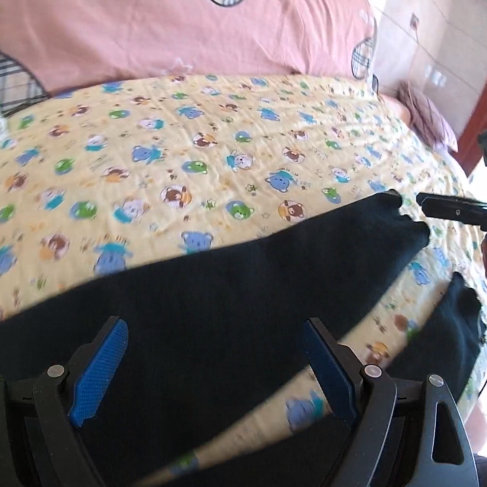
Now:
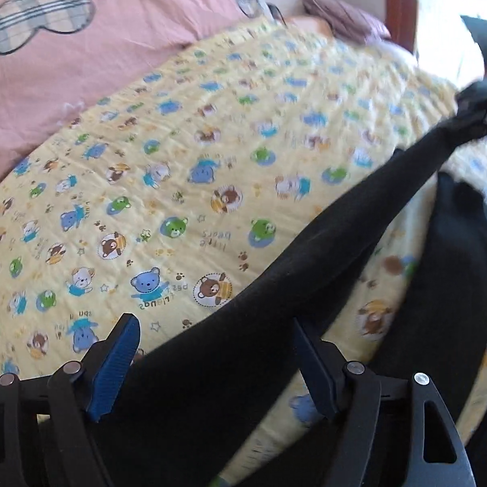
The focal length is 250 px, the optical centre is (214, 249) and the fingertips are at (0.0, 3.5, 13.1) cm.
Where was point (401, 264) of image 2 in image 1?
[406, 324]
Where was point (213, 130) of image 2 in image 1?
[299, 153]
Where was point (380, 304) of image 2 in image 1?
[383, 347]
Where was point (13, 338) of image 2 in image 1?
[26, 227]
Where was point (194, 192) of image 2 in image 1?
[266, 192]
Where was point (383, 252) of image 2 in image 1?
[397, 310]
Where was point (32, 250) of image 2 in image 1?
[90, 160]
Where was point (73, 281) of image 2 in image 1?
[123, 206]
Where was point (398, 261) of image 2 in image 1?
[405, 321]
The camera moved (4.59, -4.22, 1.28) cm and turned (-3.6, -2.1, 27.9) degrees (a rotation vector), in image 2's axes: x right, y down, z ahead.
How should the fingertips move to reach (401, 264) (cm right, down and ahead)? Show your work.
Match in image 1: (406, 324)
Lens distortion: too large to triangulate
Estimated depth: about 14.7 cm
Right of the camera: about 13.8 cm
Down from the camera: about 1.1 cm
From the fingertips = (right, down, depth) - fingertips = (13.8, 1.1, 14.7) - (0.0, 3.5, 13.1) = (13.8, -2.4, 1.6) cm
Would closing now pinch that exact spot? no
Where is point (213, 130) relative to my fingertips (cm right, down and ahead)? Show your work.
Match in image 1: (299, 153)
Lens distortion: too large to triangulate
Estimated depth: about 27.5 cm
Right of the camera: about -0.2 cm
Down from the camera: about -14.3 cm
From the fingertips = (right, down, depth) - fingertips = (-0.2, -14.3, 27.5) - (0.0, 3.5, 13.1) = (-0.2, -17.8, 14.4) cm
Would closing now pinch that exact spot? no
